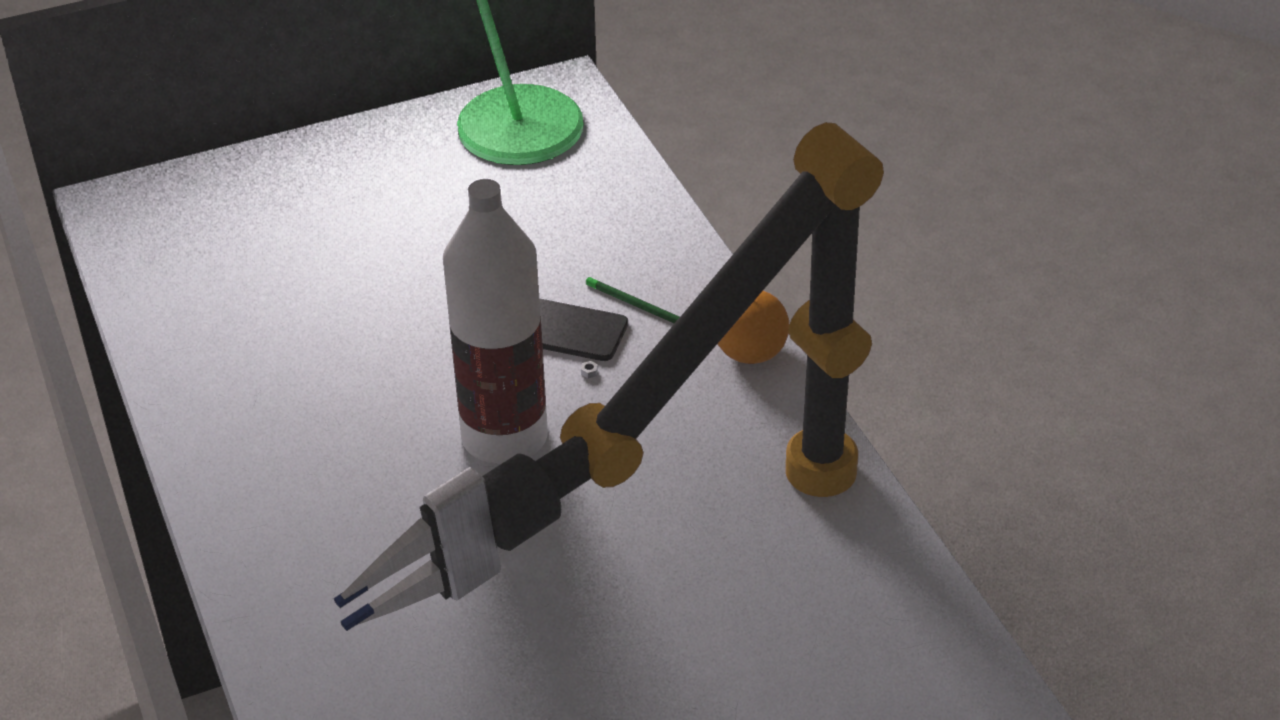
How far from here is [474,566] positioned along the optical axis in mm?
1785

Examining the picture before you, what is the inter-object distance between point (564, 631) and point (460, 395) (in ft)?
0.884

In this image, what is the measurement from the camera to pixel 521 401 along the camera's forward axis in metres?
1.961

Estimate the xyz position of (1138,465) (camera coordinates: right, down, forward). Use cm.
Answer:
(81.8, 17.3, 331.6)

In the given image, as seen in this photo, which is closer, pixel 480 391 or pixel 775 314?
pixel 480 391

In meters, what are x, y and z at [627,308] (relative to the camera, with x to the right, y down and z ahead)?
(-0.014, -0.056, 2.181)

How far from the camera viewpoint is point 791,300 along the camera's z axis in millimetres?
3632

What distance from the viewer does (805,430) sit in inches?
76.45

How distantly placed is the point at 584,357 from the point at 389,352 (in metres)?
0.207

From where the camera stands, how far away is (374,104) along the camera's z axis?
2456 millimetres

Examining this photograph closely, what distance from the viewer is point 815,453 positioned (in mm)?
1948

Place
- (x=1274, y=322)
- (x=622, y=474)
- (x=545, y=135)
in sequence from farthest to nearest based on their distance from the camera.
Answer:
(x=1274, y=322) > (x=545, y=135) > (x=622, y=474)

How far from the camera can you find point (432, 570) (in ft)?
5.780

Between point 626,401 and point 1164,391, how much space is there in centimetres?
188.1

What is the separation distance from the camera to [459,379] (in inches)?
77.13

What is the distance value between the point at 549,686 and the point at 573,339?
1.491 ft

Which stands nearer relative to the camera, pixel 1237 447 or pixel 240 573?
pixel 240 573
